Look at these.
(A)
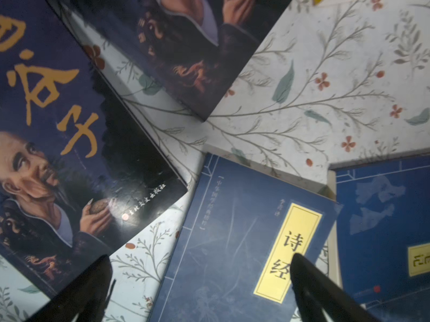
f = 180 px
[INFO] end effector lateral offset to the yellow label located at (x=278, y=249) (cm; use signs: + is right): +8
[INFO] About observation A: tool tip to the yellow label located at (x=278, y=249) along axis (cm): 5
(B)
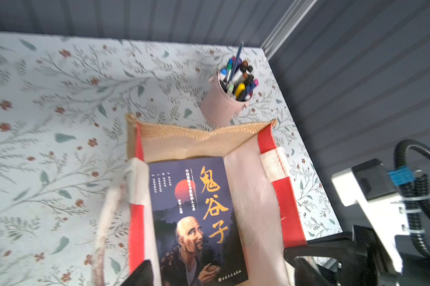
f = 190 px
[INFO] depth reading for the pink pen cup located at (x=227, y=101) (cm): 42
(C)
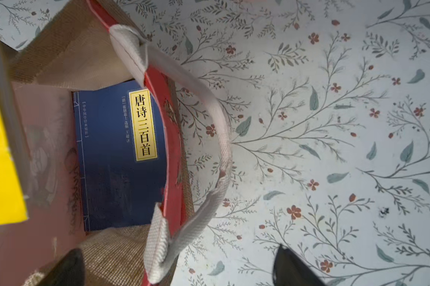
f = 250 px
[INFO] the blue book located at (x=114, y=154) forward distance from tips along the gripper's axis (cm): 24
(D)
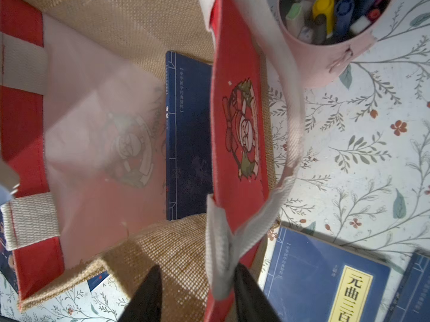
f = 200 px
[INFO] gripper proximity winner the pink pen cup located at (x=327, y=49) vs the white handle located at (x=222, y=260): white handle
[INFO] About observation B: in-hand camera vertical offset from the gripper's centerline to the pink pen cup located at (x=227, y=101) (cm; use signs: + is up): +1
